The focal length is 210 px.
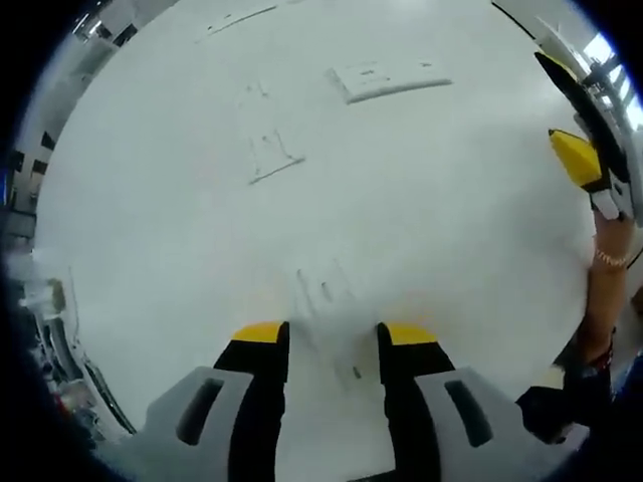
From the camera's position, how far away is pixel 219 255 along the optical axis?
0.13 metres

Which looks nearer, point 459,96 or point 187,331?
point 187,331

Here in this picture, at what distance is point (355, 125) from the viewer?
0.14 meters

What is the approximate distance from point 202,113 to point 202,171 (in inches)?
2.39

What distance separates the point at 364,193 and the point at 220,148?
0.11 metres

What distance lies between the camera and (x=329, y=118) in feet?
0.47

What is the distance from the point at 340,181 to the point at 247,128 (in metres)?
0.08

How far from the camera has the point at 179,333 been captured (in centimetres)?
12.4

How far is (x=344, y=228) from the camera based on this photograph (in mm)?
134

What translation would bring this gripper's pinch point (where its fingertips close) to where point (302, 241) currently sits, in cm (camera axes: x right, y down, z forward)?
(-1.5, -4.8, 0.7)

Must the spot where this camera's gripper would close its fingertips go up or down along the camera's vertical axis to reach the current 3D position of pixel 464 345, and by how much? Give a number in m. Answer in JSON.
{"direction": "down", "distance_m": 0.027}

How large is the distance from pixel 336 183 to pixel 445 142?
101mm

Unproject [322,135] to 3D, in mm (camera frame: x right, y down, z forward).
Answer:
(-6, -74, 140)

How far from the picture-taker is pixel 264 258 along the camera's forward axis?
5.09 inches

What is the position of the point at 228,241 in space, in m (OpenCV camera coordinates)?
(-0.068, 0.003, 0.130)

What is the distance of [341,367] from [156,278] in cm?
16.0

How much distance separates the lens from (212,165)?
0.451ft

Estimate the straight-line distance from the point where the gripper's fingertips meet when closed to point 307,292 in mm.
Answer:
21

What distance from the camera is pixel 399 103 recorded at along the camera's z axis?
142 mm

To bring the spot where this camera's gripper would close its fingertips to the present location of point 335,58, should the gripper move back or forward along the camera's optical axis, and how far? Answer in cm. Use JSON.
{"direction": "forward", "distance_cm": 2.6}

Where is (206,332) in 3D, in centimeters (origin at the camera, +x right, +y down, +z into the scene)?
(-9.0, 6.9, 12.3)

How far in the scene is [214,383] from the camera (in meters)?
0.05
